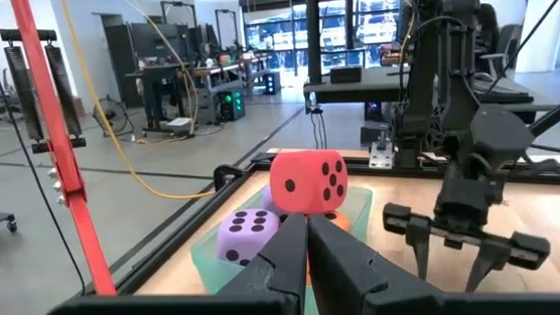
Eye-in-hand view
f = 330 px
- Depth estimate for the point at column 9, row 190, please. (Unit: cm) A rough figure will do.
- 297 centimetres.
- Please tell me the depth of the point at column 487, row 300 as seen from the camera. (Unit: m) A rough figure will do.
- 0.03 metres.
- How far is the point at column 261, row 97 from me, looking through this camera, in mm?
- 5749 millimetres.
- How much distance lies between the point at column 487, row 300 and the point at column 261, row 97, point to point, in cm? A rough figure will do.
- 582 centimetres.
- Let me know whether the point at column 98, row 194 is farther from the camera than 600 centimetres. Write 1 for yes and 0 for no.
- 0
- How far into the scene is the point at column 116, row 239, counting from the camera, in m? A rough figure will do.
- 2.11 metres.
